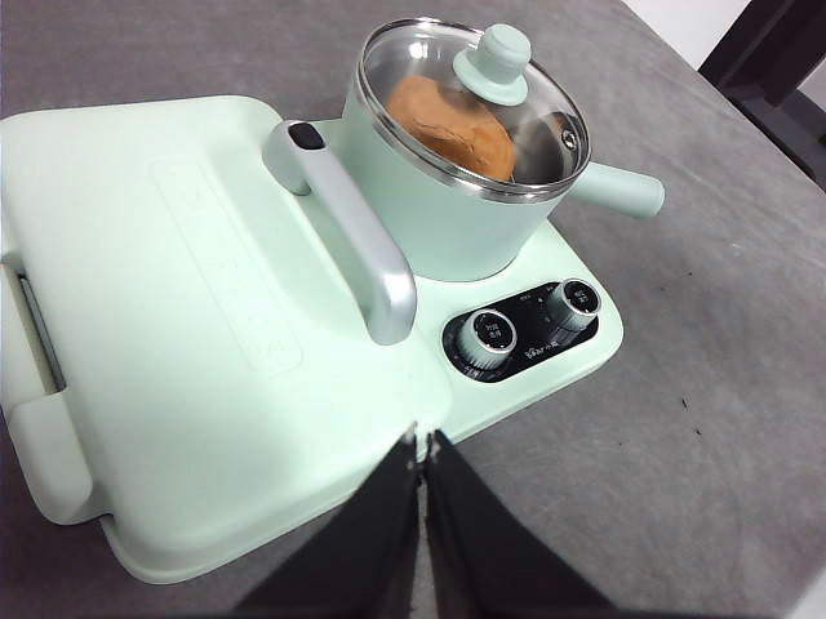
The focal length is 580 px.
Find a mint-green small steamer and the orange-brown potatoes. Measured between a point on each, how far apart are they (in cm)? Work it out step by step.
Mint-green small steamer: at (439, 213), depth ≈ 34.1 cm
Orange-brown potatoes: at (452, 129), depth ≈ 36.1 cm
Difference in the image plane ≈ 5.6 cm
Depth difference = 36.1 - 34.1 = 2.0 cm
Distance = sqrt(difference in the image plane^2 + depth difference^2) = sqrt(5.6^2 + 2.0^2) = 5.9 cm
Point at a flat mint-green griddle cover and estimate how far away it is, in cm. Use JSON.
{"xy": [169, 297], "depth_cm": 28.5}
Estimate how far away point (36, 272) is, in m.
0.27
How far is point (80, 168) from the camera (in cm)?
31.3
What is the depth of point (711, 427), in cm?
47.9
